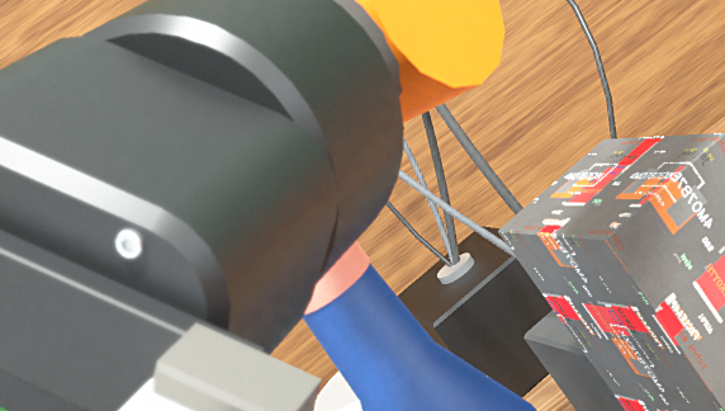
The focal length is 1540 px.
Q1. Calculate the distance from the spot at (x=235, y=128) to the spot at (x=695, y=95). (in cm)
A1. Straight line: 88.0 centimetres.

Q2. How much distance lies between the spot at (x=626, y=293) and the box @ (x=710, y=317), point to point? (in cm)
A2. Best guess: 3.3 centimetres.

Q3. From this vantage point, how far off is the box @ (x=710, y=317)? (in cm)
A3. Around 58.5 centimetres.

